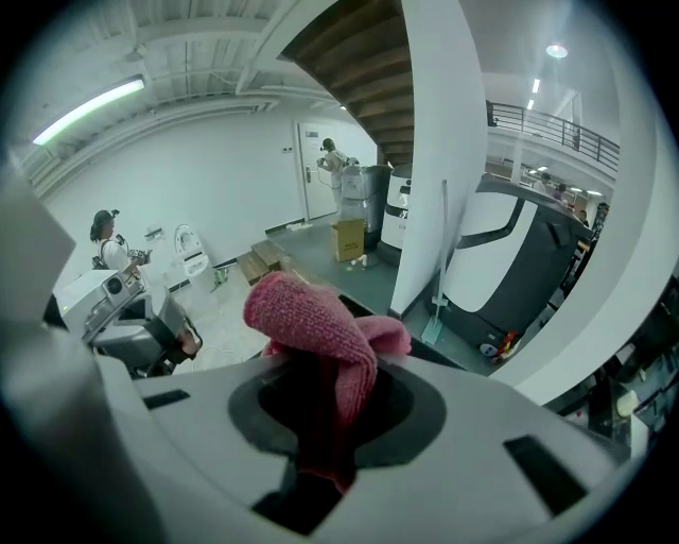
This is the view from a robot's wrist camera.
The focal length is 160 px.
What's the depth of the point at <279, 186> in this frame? Roughly 281.2 centimeters.
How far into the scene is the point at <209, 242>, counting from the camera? Roughly 235.1 centimeters.
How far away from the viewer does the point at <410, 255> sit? Roughly 92.5 centimeters.
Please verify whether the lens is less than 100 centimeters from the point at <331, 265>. Nope.
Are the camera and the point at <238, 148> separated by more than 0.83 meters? Yep.
